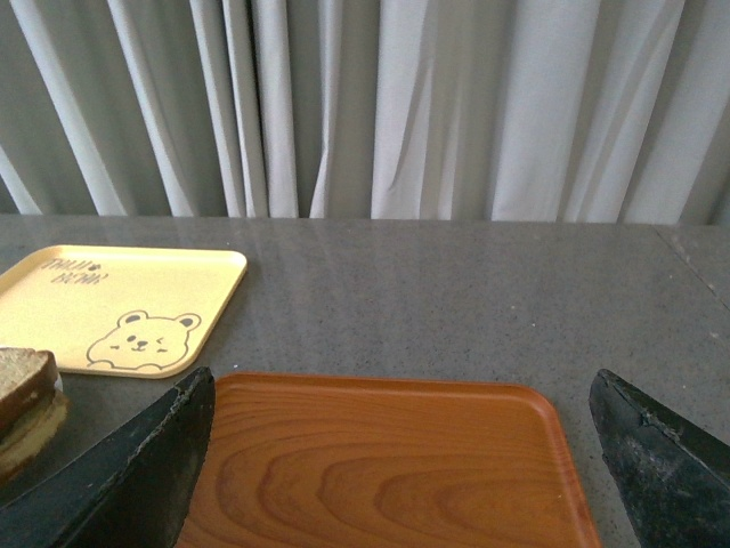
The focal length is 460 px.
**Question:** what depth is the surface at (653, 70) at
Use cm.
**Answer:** The surface at (653, 70) is at a depth of 53.4 cm.

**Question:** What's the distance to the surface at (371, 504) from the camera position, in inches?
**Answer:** Seen from the camera, the surface at (371, 504) lies at a depth of 12.6 in.

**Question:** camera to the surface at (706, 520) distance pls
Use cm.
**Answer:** Looking through the camera, the surface at (706, 520) is about 7.0 cm away.

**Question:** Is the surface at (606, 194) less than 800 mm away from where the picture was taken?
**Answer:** yes

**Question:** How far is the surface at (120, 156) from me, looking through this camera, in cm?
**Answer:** In this image, the depth of the surface at (120, 156) is roughly 70.1 cm.

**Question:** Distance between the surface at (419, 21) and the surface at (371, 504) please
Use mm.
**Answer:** In the real scene, the surface at (419, 21) and the surface at (371, 504) are separated by 501 mm, point to point.

